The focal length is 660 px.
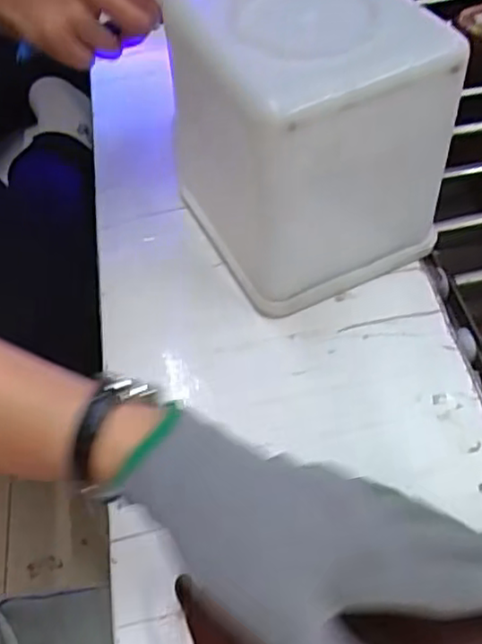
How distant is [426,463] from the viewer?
1.279 ft

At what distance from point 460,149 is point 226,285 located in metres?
0.285

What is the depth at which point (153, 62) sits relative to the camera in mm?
677

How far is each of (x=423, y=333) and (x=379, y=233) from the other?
7.3 centimetres

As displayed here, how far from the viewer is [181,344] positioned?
445 millimetres

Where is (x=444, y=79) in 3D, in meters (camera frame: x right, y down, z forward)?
(0.114, -0.136, 0.374)

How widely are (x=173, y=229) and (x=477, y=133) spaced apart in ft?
1.045

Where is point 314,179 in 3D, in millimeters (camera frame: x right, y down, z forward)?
(43, -83, 387)

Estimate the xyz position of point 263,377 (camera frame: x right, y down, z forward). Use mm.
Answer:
(15, 36, 430)

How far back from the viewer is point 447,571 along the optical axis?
26.4 cm

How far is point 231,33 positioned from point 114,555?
1.043 ft

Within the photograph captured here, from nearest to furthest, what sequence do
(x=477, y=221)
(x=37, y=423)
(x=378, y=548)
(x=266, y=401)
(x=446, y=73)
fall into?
(x=378, y=548)
(x=37, y=423)
(x=446, y=73)
(x=266, y=401)
(x=477, y=221)

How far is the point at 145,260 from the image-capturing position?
0.509m

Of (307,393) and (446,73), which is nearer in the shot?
(446,73)

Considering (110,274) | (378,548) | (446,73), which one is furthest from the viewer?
(110,274)

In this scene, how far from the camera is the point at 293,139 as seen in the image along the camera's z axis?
0.349 metres

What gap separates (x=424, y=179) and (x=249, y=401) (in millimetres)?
182

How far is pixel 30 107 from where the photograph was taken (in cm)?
87.4

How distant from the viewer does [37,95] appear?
2.779 ft

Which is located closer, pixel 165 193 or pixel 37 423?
pixel 37 423

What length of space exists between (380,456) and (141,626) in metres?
0.165

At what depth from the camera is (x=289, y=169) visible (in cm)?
37.3

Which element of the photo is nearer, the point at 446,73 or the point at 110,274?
the point at 446,73
